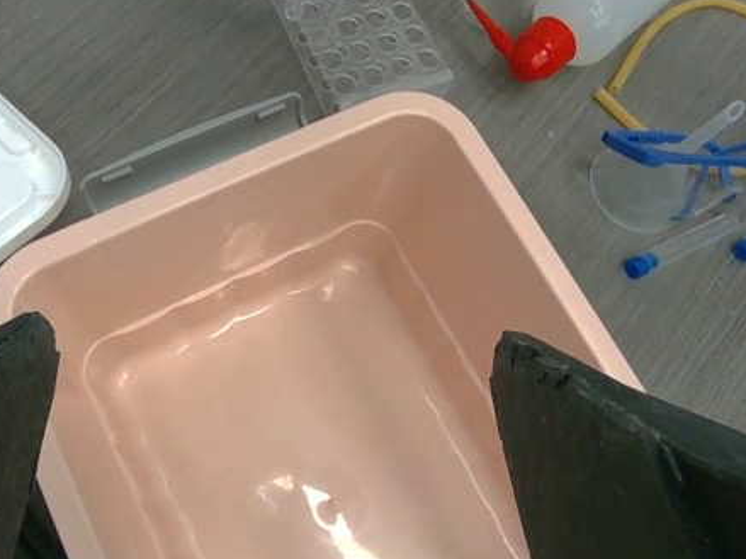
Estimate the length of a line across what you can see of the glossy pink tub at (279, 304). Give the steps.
Real span ≈ 21.3 cm
Edges: (63, 536), (598, 322)
Apparent span = √((598 - 63)² + (536 - 322)²) = 576 px
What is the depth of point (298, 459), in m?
0.40
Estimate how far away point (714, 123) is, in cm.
42.0
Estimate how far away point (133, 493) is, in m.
0.36
